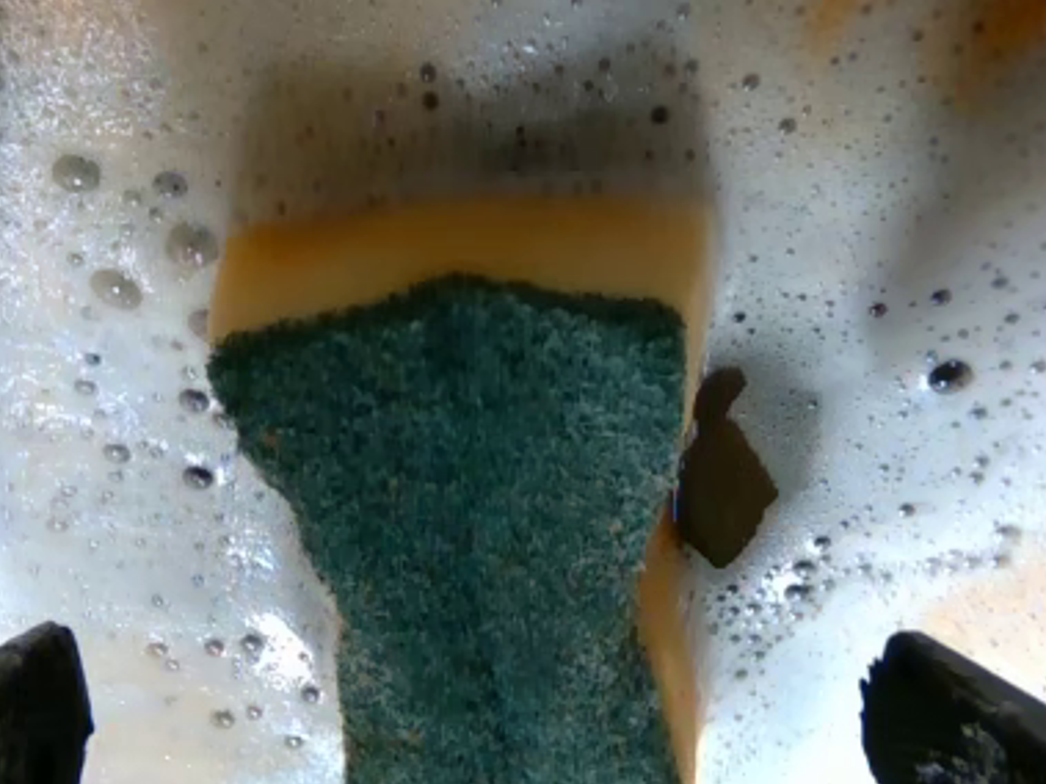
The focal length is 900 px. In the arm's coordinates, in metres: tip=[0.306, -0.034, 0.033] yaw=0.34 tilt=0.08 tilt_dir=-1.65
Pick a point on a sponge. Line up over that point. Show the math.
Sponge: at (456, 484)
Going straight down, the gripper lands at: (468, 619)
Error right in the picture ≈ -0.001 m
Error up in the picture ≈ 0.018 m
Picture right, in the arm's axes = (cos(yaw), sin(yaw)) = (cos(0.34), sin(0.34)) = (0.943, 0.333)
Picture up, in the arm's axes = (-sin(yaw), cos(yaw)) = (-0.333, 0.943)
Move = error right * picture right + error up * picture up = -0.001 * (0.943, 0.333) + 0.018 * (-0.333, 0.943) = (-0.007, 0.017) m
Goal = tip + move = (0.306, -0.034) + (-0.007, 0.017) = (0.299, -0.017) m
Length of the move = sqrt((-0.007)^2 + 0.017^2) = 0.018 m
Already lined up (within 0.02 m)? 0.018 < 0.02, so yes
